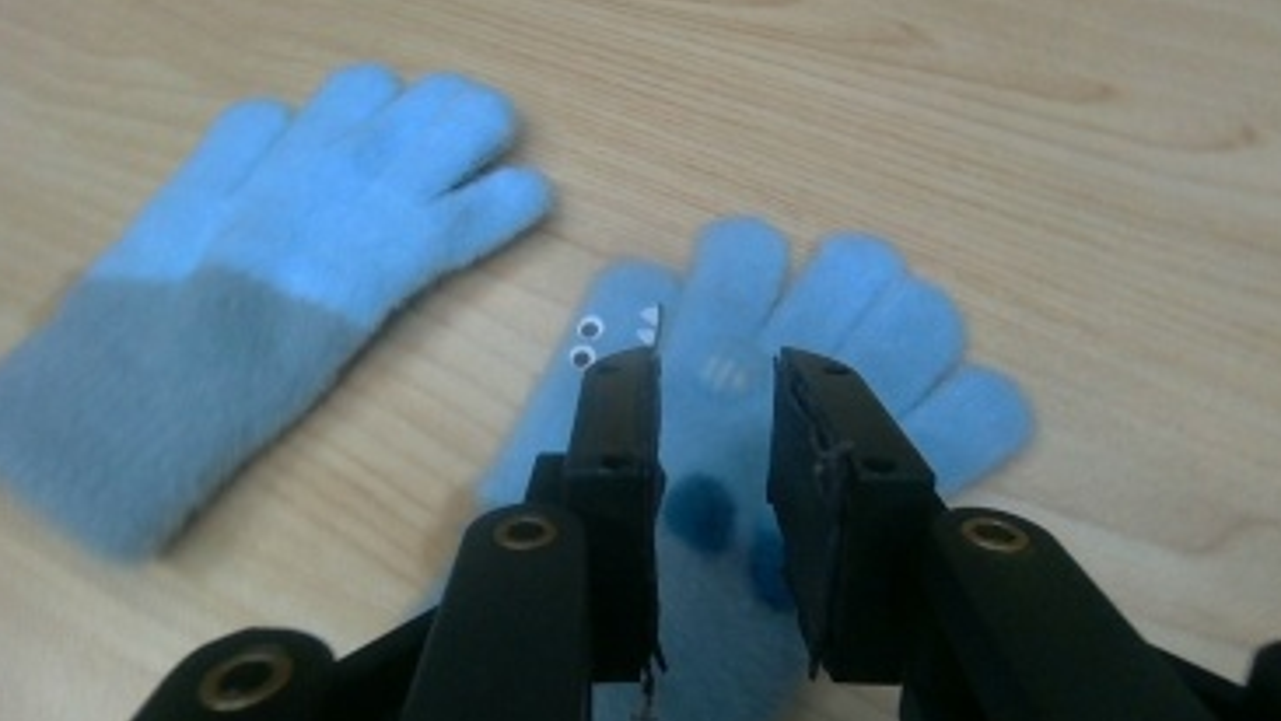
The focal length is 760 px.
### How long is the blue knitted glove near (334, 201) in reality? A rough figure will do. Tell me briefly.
The span of the blue knitted glove near (334, 201) along its longest direction is 5 in.

